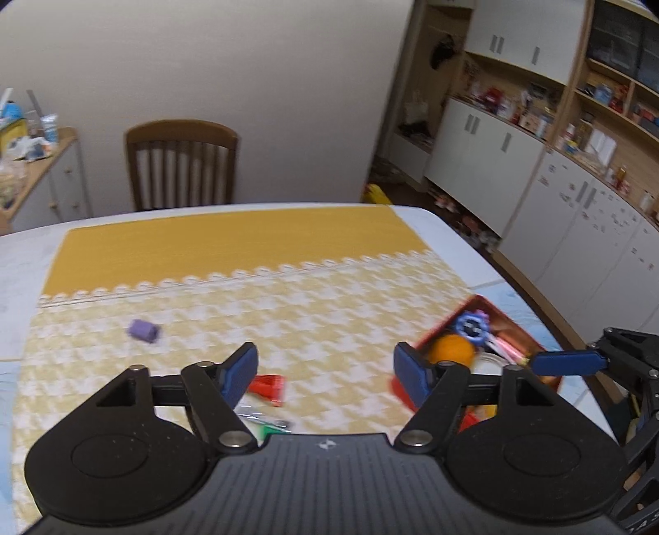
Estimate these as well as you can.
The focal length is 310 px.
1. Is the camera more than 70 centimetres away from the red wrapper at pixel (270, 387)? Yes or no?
No
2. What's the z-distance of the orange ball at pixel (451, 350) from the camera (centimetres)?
About 32.4 centimetres
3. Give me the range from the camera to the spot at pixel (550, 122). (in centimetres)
About 152.2 centimetres
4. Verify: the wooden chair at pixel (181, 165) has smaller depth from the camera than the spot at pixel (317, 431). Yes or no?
No
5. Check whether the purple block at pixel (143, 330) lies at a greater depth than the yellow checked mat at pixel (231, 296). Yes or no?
No
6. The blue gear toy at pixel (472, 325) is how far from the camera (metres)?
About 0.358 metres
